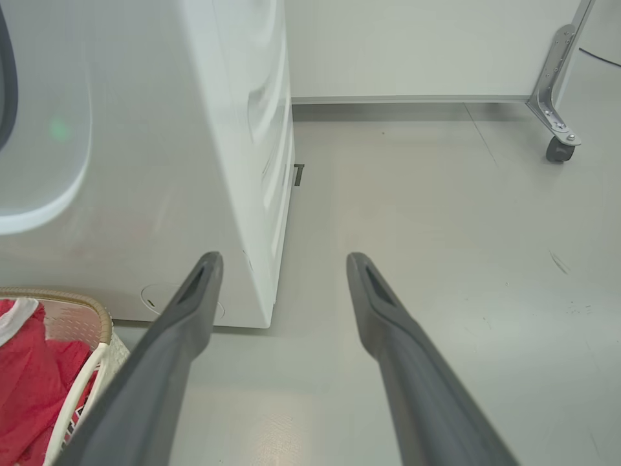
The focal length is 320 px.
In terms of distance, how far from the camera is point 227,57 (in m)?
0.245

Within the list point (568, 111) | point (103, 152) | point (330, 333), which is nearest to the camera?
point (103, 152)

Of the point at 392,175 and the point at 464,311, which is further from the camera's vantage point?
the point at 392,175

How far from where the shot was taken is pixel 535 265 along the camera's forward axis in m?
0.559

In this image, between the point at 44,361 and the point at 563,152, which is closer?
the point at 44,361

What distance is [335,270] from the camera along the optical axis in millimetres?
554

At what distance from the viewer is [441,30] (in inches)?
28.36

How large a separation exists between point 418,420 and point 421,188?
2.273 ft

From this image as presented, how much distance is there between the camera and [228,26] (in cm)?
24.8

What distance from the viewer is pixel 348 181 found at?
2.388 ft

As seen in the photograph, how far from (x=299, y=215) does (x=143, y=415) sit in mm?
602

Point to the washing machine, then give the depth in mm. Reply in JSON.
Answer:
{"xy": [181, 162], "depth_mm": 241}

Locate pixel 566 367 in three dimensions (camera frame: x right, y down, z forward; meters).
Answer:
(0.337, 0.178, 0.436)

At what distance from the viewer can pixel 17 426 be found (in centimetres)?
28.1

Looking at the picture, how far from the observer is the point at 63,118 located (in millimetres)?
232

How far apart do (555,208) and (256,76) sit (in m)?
0.621

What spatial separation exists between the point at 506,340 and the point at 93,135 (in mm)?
547

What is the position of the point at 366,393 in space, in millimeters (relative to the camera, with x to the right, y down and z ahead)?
(72, 207, 409)
